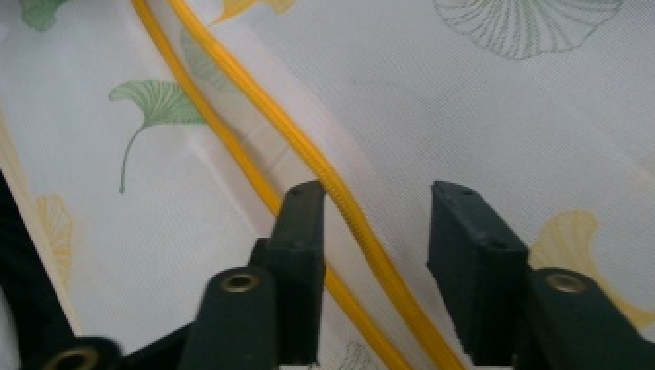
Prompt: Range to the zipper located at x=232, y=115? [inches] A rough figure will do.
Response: 7 in

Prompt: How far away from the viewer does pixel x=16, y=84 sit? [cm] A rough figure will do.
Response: 22 cm

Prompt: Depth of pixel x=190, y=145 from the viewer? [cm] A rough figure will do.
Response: 19 cm

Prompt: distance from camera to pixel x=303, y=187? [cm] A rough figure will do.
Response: 10 cm

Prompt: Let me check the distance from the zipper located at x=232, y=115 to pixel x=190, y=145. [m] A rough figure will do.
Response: 0.02 m

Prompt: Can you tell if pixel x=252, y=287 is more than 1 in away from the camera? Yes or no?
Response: yes

